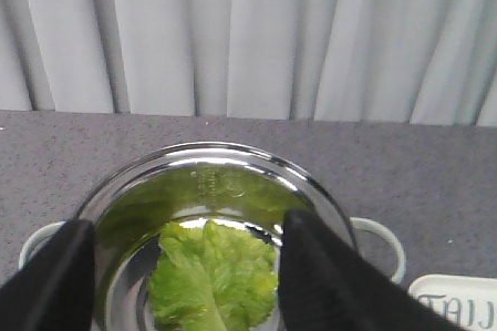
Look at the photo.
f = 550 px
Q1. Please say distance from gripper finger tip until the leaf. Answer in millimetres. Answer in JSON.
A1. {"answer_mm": 366}

